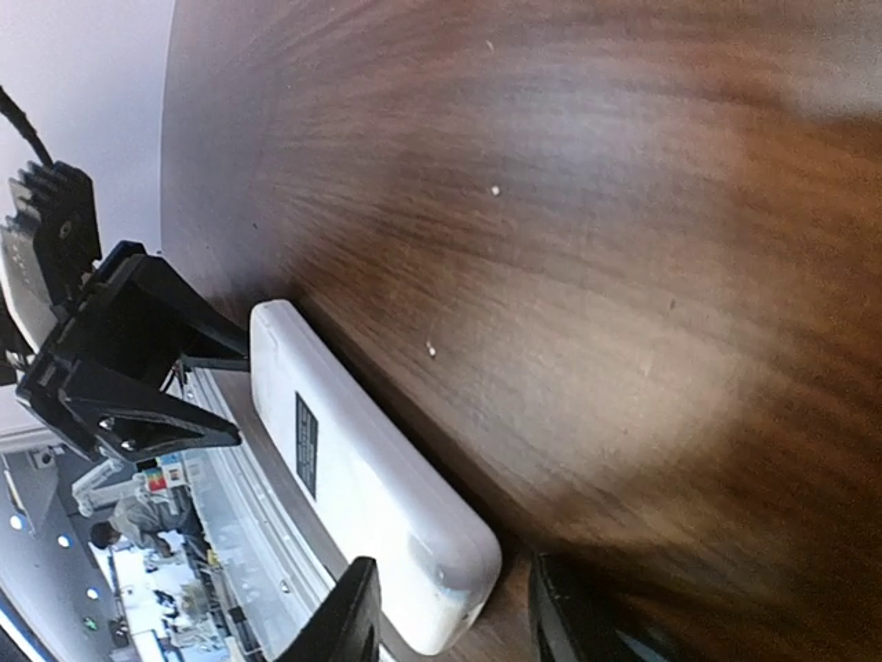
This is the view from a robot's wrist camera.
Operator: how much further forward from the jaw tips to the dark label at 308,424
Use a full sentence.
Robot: The along-axis distance from the fingertips to the dark label at 308,424 works out to 5.2 cm.
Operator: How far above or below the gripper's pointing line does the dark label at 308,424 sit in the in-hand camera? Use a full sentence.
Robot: According to the wrist camera, the dark label at 308,424 sits relative to the claw's center line at 0.4 cm up.
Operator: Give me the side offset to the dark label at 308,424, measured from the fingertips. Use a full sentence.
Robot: Relative to the jaws, the side-to-side position of the dark label at 308,424 is 4.5 cm left.
